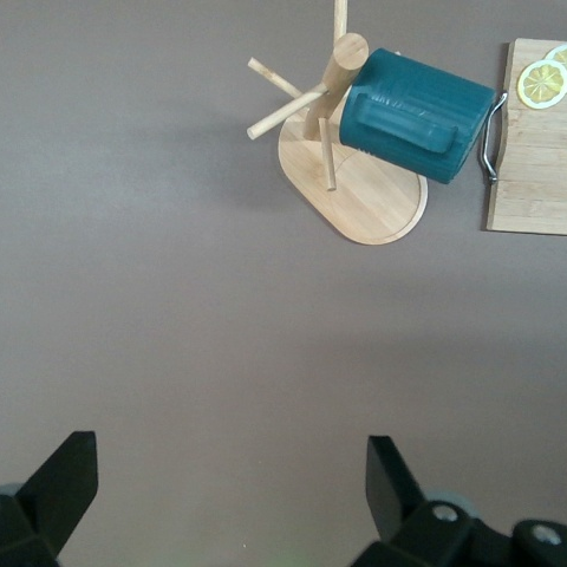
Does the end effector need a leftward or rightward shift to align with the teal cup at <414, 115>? Right for the teal cup at <414, 115>.
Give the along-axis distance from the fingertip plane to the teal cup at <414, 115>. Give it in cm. Around 17.8 cm forward.
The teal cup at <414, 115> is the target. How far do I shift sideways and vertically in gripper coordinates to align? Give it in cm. Move the gripper 12.0 cm right and 17.2 cm up.
